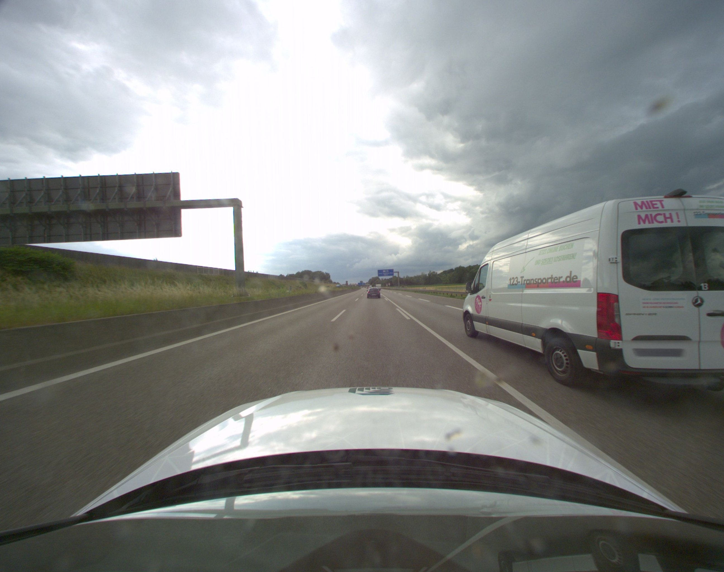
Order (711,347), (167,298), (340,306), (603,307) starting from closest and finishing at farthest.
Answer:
1. (711,347)
2. (603,307)
3. (167,298)
4. (340,306)

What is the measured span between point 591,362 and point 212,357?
22.7ft

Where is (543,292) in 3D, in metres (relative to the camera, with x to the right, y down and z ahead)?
(2.96, 0.14, 4.55)

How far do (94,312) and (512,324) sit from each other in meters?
9.60

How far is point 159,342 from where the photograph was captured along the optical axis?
7.74 meters

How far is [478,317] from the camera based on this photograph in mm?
7371

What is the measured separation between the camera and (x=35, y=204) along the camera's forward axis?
17606 millimetres

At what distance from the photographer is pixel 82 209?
1712cm

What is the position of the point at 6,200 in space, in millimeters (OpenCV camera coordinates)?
(-23507, -5384, 17634)

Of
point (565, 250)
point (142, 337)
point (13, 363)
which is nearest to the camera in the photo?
point (565, 250)

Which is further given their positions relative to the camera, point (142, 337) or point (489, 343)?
point (142, 337)

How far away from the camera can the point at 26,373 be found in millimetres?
4800

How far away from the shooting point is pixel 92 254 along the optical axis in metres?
37.3

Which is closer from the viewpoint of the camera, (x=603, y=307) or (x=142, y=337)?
(x=603, y=307)

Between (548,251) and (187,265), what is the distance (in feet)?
217

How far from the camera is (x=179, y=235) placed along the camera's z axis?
58.4 feet

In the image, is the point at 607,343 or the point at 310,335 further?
the point at 310,335

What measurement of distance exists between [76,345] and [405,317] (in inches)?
433

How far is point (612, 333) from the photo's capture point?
3206 millimetres

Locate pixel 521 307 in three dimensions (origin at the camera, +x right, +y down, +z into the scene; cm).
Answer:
(294, 44, 517)

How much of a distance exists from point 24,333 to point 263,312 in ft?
34.1

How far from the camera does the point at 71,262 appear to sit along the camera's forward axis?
31887mm

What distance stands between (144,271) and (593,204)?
5741 centimetres
